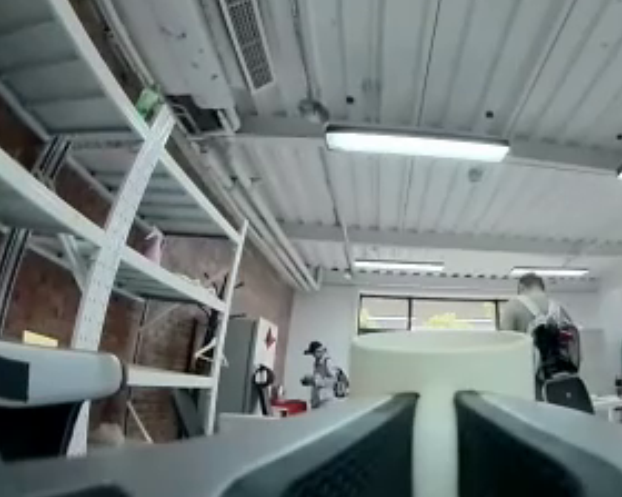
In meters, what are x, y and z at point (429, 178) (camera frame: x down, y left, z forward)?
(-0.680, -1.112, 3.036)

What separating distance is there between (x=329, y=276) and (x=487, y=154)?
14.474 ft

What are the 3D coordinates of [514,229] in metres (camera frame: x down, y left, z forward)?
(-0.225, -2.512, 3.667)

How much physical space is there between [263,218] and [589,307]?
567.6 centimetres

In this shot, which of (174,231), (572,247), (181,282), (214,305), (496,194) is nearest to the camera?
(181,282)

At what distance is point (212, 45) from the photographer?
1.78m

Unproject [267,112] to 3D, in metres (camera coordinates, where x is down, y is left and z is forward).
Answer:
(-1.068, 0.381, 2.648)

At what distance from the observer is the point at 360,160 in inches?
118.25

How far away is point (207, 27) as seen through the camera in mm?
1712

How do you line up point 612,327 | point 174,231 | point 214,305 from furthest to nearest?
point 612,327
point 174,231
point 214,305

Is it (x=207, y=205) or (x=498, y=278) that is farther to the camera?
(x=498, y=278)

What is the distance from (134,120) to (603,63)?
2533mm

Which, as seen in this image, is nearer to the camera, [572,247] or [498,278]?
[572,247]

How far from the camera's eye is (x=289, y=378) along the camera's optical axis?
18.723ft

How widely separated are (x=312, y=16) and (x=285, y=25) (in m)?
0.36

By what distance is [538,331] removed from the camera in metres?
1.70

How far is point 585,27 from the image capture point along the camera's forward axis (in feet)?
4.06

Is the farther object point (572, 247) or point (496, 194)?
point (572, 247)

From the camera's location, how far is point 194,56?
1.84m

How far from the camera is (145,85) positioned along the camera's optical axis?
2013mm

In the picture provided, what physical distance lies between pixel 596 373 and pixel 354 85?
602.4 cm

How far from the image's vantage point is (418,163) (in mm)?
2852

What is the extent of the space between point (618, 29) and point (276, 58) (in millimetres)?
2177
